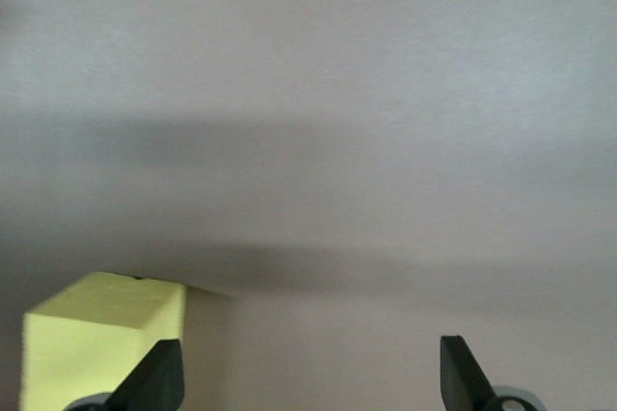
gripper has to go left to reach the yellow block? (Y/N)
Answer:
Y.
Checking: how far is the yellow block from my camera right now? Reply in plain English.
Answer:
Somewhere near 0.217 meters.
